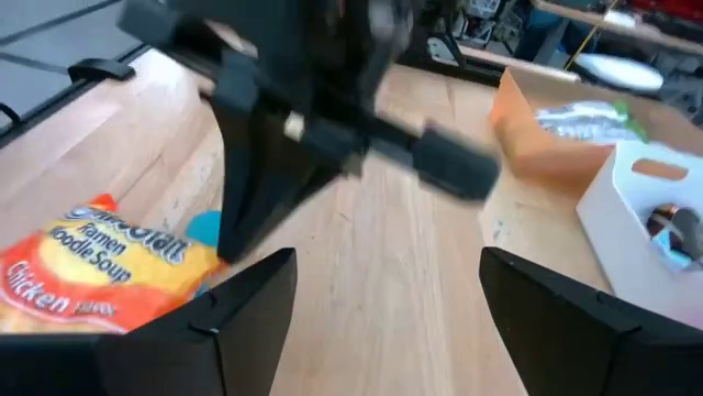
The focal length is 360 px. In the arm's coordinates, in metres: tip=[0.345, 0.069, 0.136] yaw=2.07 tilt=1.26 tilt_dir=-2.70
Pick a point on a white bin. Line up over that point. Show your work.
White bin: at (626, 212)
Where the gripper would land: below the image
Gap right in the image ≈ 0.246 m
Gap up in the image ≈ 0.161 m
Image right, in the arm's axes = (cos(yaw), sin(yaw)) = (cos(2.07), sin(2.07)) = (-0.479, 0.878)
Image up, in the arm's axes = (-sin(yaw), cos(yaw)) = (-0.878, -0.479)
Move = gap right · image right + gap up · image up = 0.246 · (-0.479, 0.878) + 0.161 · (-0.878, -0.479) = (-0.259, 0.139) m
Goal = tip + move = (0.345, 0.069) + (-0.259, 0.139) = (0.086, 0.208) m
Length of the move = √((-0.259)² + 0.139²) = 0.294 m
Lined up before the move (within 0.02 m)? 0.294 ≥ 0.02, so no
